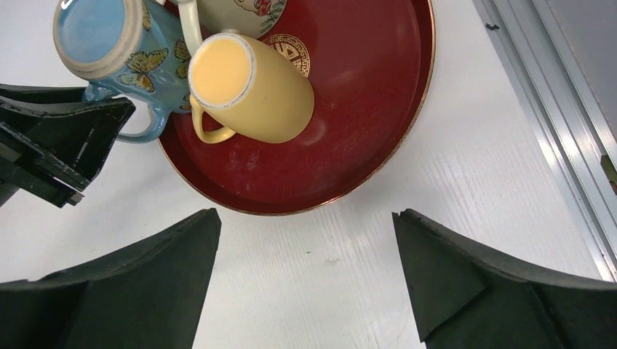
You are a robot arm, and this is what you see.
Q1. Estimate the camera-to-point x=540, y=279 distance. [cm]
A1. 6.7

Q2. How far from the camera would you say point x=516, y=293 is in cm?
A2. 6.3

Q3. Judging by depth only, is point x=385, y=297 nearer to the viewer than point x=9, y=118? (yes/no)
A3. No

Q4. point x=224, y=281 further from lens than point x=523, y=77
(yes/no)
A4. Yes

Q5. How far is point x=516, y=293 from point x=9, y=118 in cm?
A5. 26.0

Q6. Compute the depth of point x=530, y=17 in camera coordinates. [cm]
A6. 29.9

